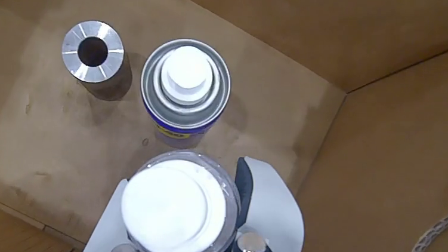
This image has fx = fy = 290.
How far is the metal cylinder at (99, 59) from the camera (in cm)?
18.2
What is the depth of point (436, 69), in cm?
15.3
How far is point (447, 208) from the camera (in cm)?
11.8
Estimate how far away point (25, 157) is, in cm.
22.8
